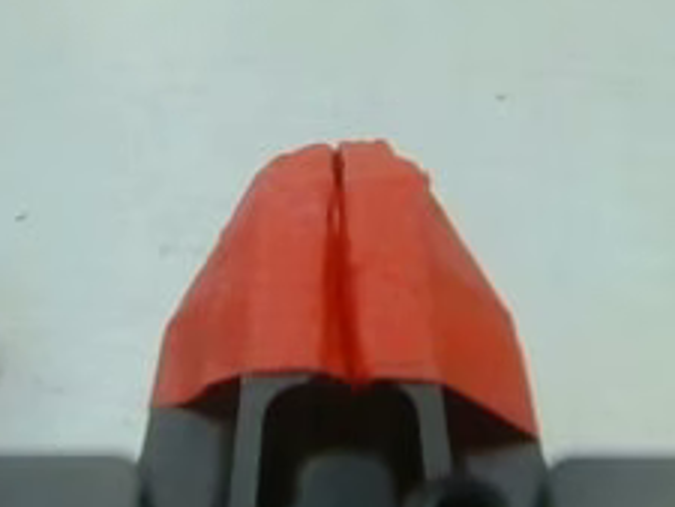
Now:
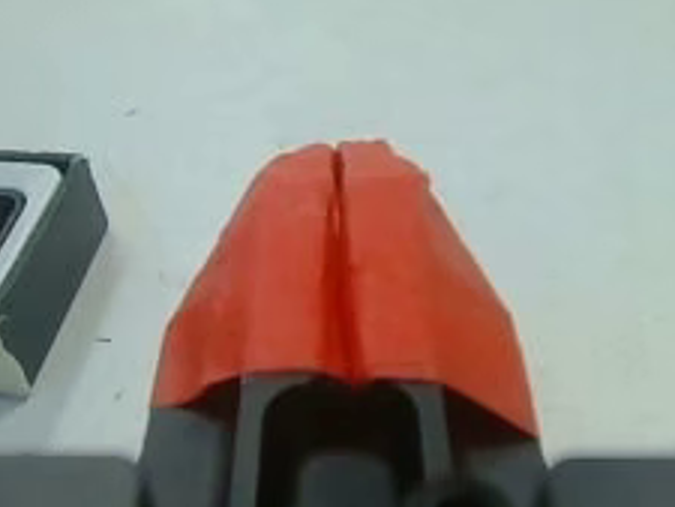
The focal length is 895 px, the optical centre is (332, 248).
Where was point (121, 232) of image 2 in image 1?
[1, 339]
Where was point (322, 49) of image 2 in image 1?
[207, 161]
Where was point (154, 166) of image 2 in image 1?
[38, 272]
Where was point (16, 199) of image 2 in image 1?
out of view
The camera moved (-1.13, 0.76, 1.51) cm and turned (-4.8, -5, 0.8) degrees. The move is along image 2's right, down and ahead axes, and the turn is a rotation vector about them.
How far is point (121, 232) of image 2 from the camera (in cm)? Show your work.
Match in image 1: (1, 339)
Lens distortion: small
With the camera's turn undone = (1, 339) rotated by (4.8, 5, -0.8) degrees = (89, 266)
Parallax in y = 266 - 232 = 34 px
Pixels from centre = 266 - 248 = 18 px
Depth = (focal length * move down - pixels from centre * move ahead) / parallax = (895 * 0.76 - 18 * 1.51) / 34 = (680.2 - 27.18) / 34 = 653.02 / 34 = 19.2 cm
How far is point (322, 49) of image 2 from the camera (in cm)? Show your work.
Match in image 1: (207, 161)
Lens distortion: small
With the camera's turn undone = (207, 161) rotated by (4.8, 5, -0.8) degrees = (283, 87)
Parallax in x = 283 - 322 = -39 px
Pixels from centre = 283 - 332 = -49 px
Depth = (focal length * move right - pixels from centre * move ahead) / parallax = (895 * (-1.13) - (-49) * 1.51) / (-39) = (-1011.35 - (-73.99)) / (-39) = -937.36 / (-39) = 24.0 cm
